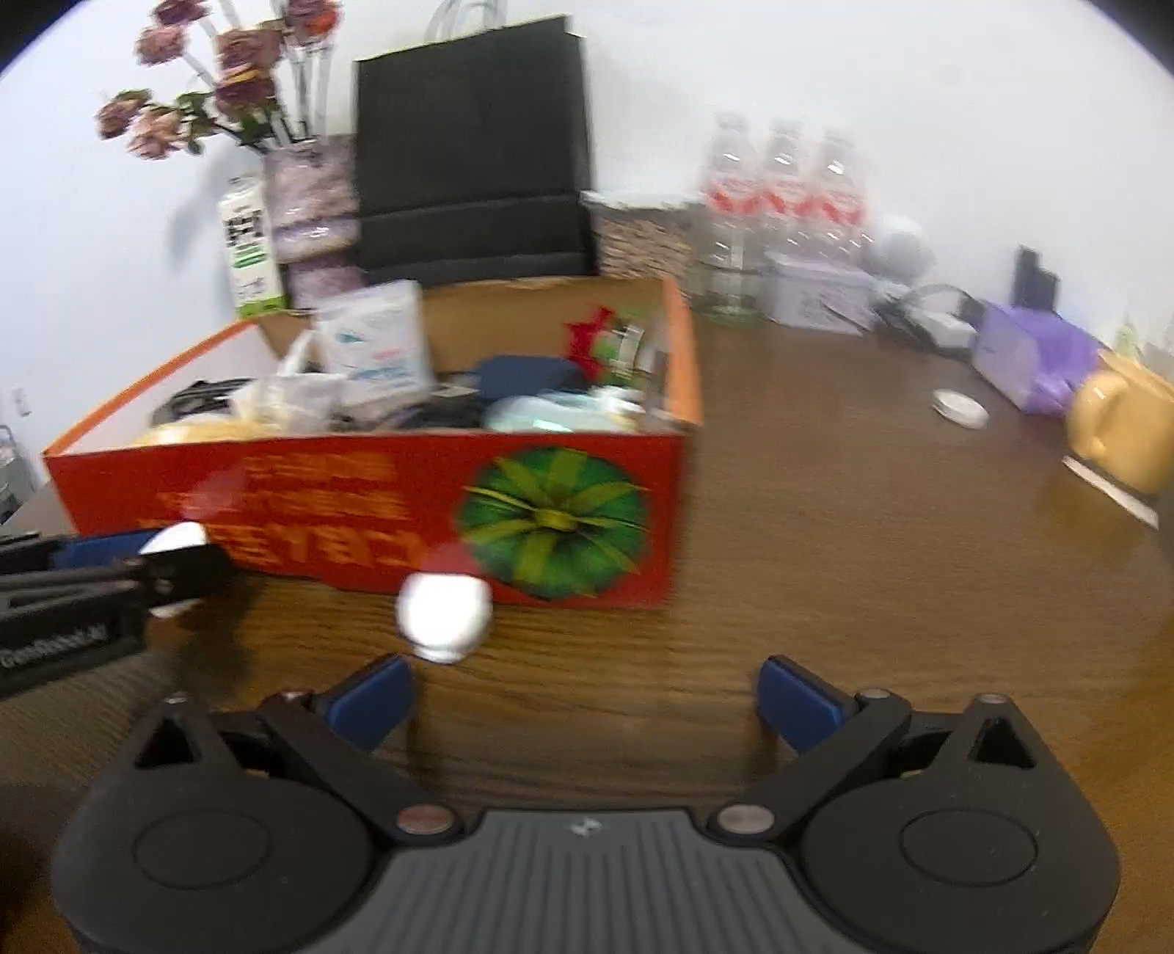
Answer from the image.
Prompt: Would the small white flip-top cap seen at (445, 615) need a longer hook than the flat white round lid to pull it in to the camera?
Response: No.

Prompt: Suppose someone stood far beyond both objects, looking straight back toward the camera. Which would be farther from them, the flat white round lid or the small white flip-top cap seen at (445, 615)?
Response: The small white flip-top cap.

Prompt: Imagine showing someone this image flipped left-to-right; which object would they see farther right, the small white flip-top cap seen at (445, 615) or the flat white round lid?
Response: The small white flip-top cap.

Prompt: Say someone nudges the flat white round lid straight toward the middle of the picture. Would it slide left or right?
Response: Left.

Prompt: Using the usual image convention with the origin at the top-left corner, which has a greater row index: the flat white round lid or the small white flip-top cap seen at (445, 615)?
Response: The small white flip-top cap.

